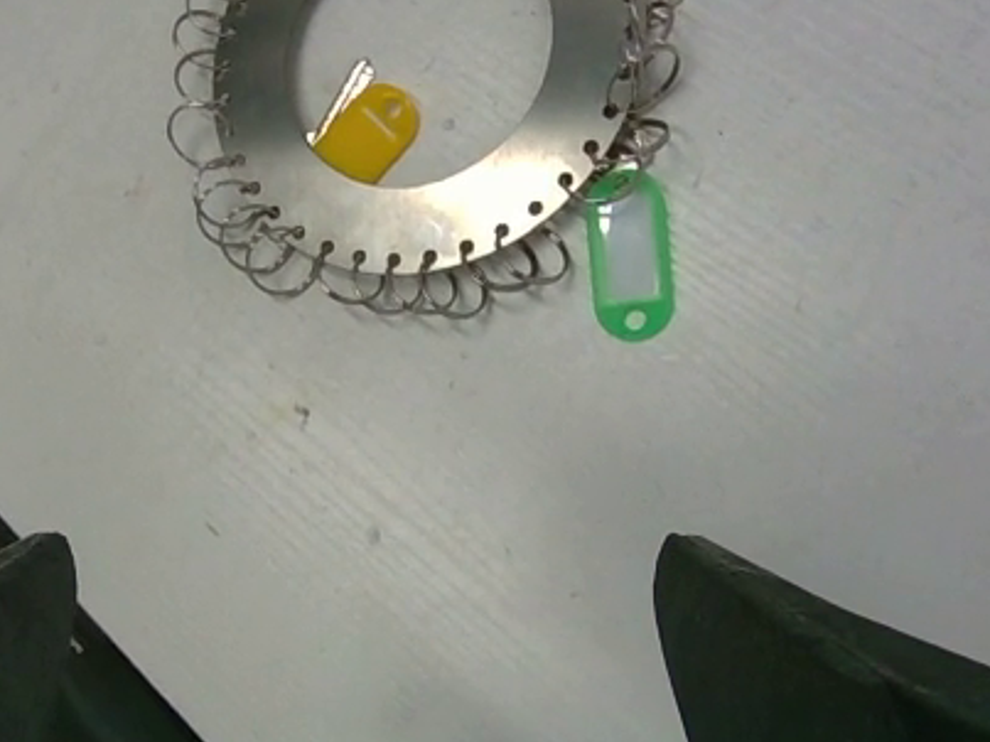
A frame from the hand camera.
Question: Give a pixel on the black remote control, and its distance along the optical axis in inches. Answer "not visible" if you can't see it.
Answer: not visible

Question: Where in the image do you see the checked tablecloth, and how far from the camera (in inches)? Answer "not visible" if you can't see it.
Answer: not visible

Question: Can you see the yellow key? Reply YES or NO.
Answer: YES.

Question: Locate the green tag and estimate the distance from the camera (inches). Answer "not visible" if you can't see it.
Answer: (632, 261), 11 inches

